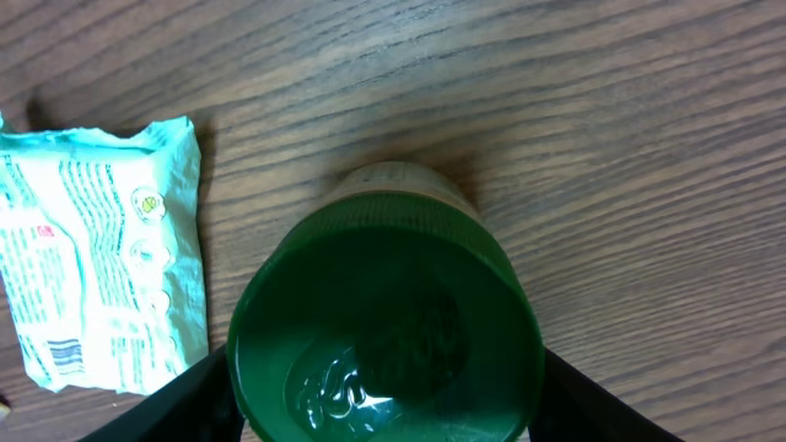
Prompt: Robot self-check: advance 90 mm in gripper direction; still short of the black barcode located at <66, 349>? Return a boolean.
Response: False

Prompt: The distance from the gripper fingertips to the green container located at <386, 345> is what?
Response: 2.2 cm

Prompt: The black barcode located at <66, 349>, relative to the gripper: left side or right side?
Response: Left

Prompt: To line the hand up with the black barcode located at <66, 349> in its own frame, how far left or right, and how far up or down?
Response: Left: 13.3 cm, down: 4.4 cm

